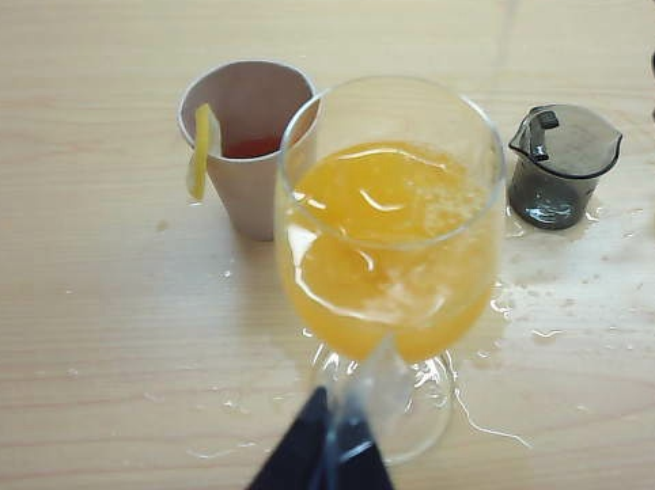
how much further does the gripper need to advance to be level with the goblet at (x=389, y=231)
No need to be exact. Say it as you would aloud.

ninety-seven millimetres

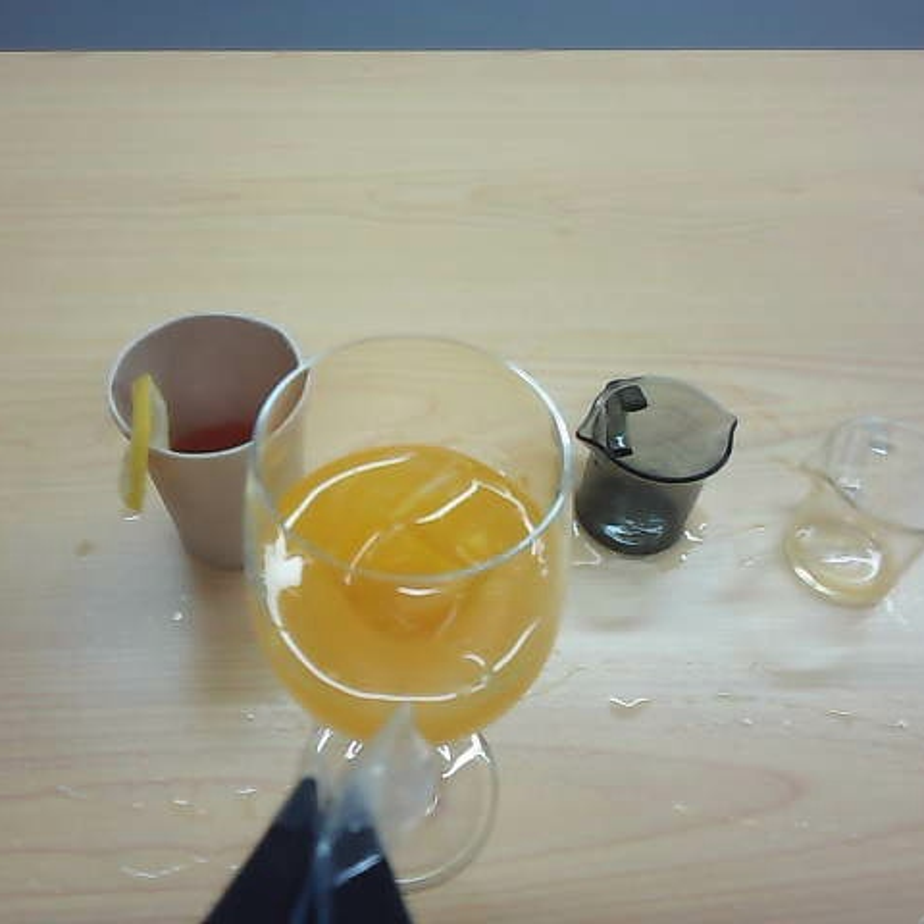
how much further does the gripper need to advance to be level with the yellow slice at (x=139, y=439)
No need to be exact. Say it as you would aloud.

two hundred two millimetres

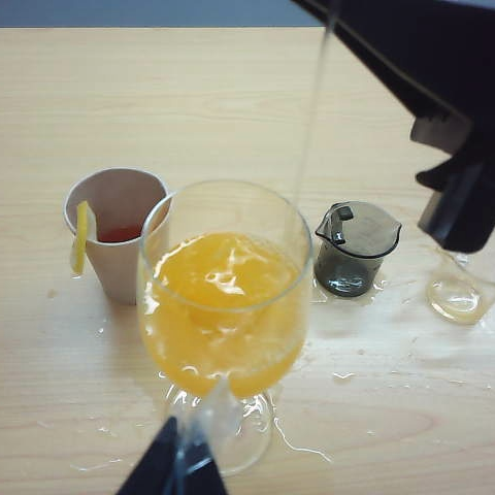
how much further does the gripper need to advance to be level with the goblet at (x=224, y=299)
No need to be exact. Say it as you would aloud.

ninety-seven millimetres

